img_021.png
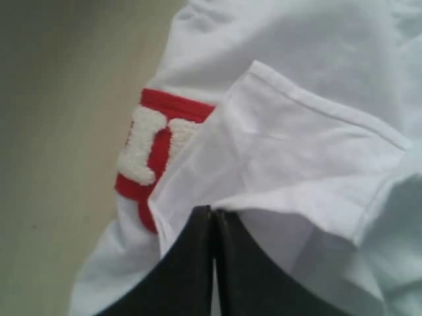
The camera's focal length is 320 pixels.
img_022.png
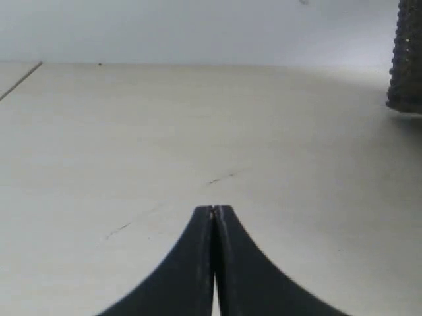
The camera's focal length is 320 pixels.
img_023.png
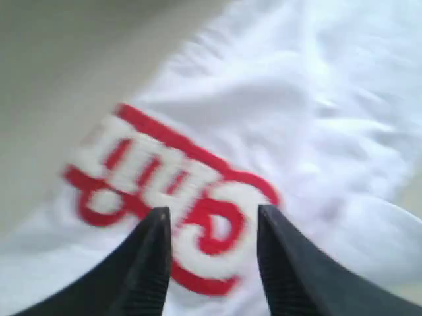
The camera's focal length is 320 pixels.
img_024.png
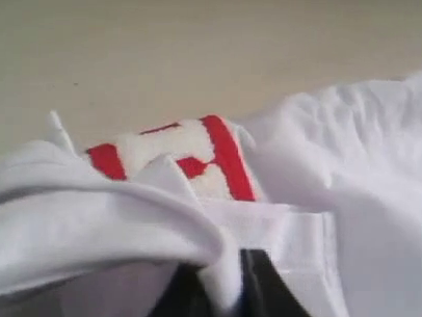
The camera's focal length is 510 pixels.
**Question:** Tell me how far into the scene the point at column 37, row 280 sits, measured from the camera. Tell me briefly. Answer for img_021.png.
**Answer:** Roughly 24.2 centimetres from the viewpoint.

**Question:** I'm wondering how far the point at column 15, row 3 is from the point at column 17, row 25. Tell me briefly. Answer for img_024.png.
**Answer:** About 1.6 centimetres, straight-line.

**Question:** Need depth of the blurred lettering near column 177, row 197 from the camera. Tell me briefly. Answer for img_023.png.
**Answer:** 24.7 centimetres from the camera.

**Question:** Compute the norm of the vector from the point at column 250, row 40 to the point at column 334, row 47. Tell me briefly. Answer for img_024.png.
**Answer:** 5.4 centimetres

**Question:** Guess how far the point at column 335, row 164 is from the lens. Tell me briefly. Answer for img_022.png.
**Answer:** It's about 40.6 centimetres away.

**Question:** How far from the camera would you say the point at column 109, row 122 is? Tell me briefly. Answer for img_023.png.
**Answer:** I'd estimate 27.4 centimetres.

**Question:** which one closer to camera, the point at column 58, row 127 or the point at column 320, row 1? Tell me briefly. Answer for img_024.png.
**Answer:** The closer one is the point at column 58, row 127.

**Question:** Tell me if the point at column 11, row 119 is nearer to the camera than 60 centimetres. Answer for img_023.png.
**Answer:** Yep

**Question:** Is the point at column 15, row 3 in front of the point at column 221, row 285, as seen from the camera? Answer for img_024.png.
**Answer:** Nope

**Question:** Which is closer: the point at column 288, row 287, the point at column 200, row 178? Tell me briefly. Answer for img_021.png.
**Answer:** The closer one is the point at column 288, row 287.

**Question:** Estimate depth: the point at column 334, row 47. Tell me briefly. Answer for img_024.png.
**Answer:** The depth is 32.4 centimetres.

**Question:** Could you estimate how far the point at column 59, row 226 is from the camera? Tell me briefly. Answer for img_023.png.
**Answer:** It's 24.3 centimetres away.

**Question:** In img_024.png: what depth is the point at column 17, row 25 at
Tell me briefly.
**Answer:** It's about 30.3 centimetres away.

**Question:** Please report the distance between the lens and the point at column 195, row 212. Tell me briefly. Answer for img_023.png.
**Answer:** Somewhere near 24.2 centimetres.

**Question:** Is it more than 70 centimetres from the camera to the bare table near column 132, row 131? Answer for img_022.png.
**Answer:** Nope

